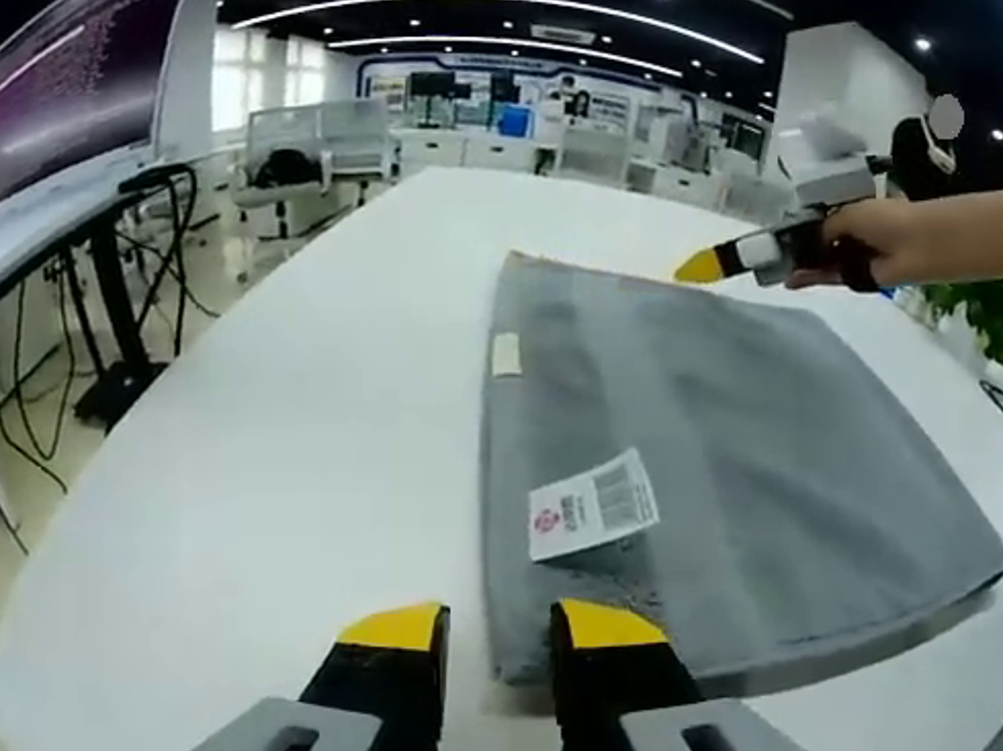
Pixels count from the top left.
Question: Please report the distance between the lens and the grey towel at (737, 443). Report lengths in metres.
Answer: Roughly 0.219 metres.

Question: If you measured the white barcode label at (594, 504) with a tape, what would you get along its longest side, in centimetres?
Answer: I'd say 4.7 centimetres.

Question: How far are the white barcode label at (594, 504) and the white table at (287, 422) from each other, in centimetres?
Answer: approx 14.9 centimetres

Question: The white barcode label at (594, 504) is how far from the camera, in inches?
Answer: It's about 5.8 inches away.

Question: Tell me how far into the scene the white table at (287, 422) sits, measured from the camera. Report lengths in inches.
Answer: About 7.5 inches.

